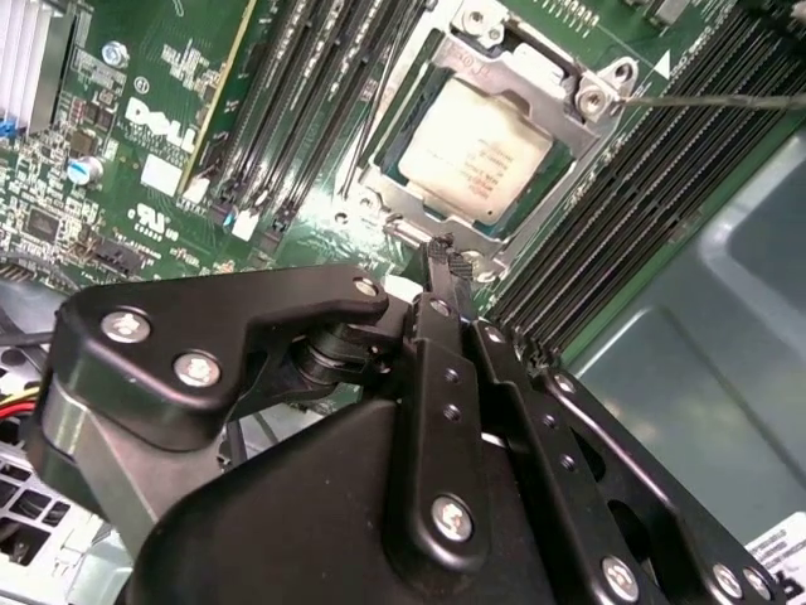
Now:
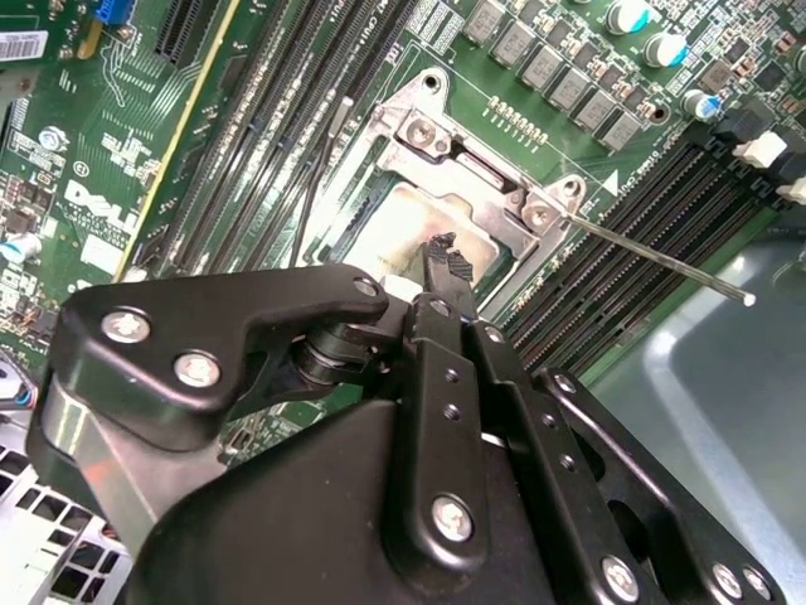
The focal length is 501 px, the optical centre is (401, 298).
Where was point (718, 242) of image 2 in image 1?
[770, 123]
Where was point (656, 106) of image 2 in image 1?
out of view
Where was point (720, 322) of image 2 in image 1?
[778, 202]
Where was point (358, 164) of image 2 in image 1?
[412, 61]
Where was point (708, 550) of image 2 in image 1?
on the gripper
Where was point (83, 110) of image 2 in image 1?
[144, 21]
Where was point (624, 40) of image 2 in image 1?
out of view
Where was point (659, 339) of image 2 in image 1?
[715, 229]
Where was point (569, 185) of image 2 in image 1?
[620, 72]
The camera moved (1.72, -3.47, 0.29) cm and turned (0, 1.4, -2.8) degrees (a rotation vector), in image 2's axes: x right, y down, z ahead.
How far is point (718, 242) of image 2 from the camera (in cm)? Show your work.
Same point in image 1: (770, 123)
Lens distortion: small
Without the rotation = (770, 123) rotated by (0, -1.4, 2.8) degrees = (759, 144)
Disparity in y = 144 - 242 = -98 px
Pixels from centre = 144 - 298 = -154 px
Depth = (focal length * move down - pixels from centre * move ahead) / disparity = (501 * (-3.47) - (-154) * 0.29) / (-98) = (-1738.47 - (-44.66)) / (-98) = -1693.81 / (-98) = 17.3 cm
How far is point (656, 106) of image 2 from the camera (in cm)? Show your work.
Same point in image 1: out of view, so can't triangulate
Estimated depth ~ 14.9 cm
